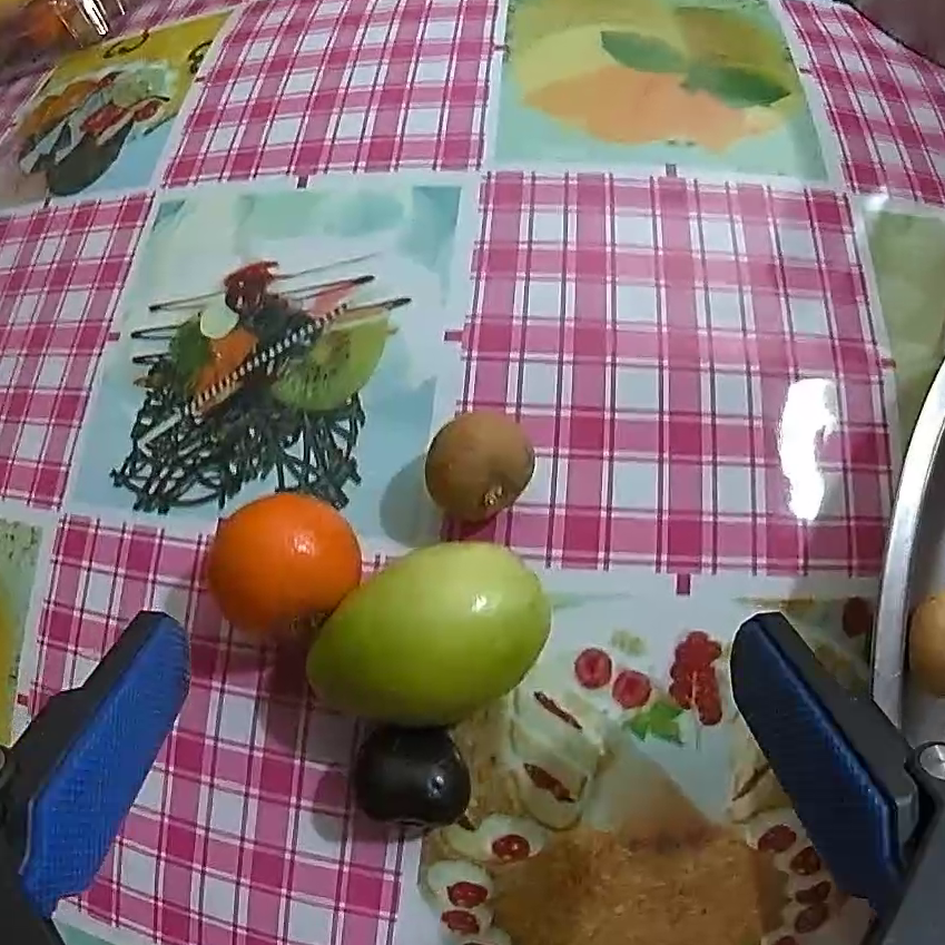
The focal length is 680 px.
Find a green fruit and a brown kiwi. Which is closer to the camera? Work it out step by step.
Green fruit: at (431, 639), depth ≈ 13.1 cm
Brown kiwi: at (480, 459), depth ≈ 15.4 cm
Compare the depths: 13.1 < 15.4
Closer to the camera: green fruit
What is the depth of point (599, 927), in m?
0.131
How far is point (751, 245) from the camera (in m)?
0.190
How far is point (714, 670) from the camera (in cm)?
15.1
